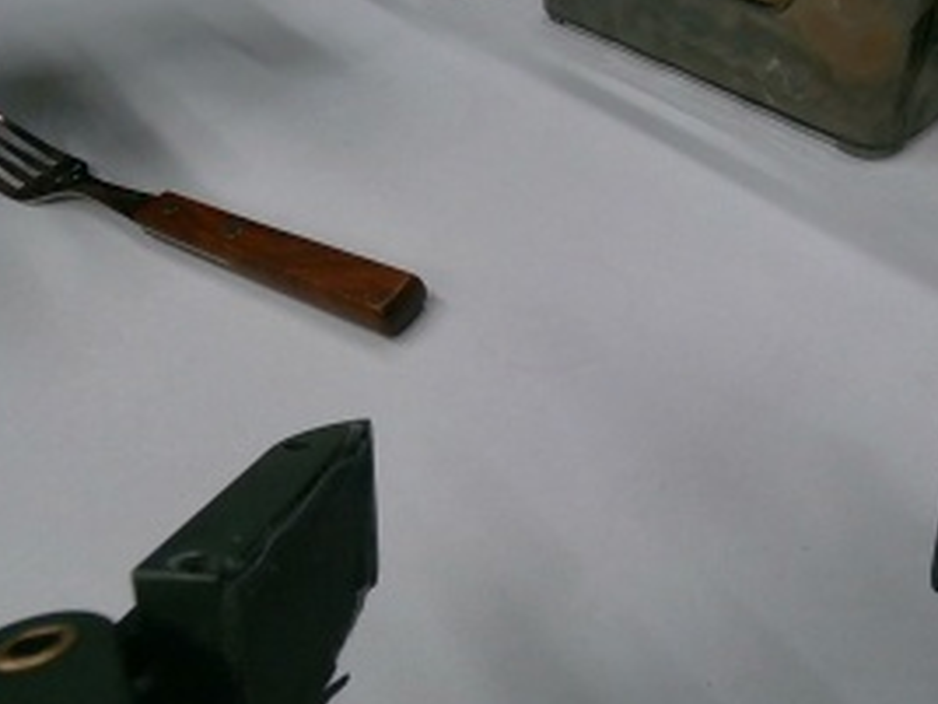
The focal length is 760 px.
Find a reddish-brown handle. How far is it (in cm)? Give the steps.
Position in the image: (355, 288)
Edges: (267, 286), (288, 234)
Size in pixels = √((288 - 267)² + (286 - 234)²) = 56 px
True size ≈ 1.5 cm
Distance = focal length · true size / size in pixels = 760 · 1.5 / 56 = 20.4 cm
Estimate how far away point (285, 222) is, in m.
0.22
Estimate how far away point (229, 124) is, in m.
0.26
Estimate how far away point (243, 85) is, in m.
0.28
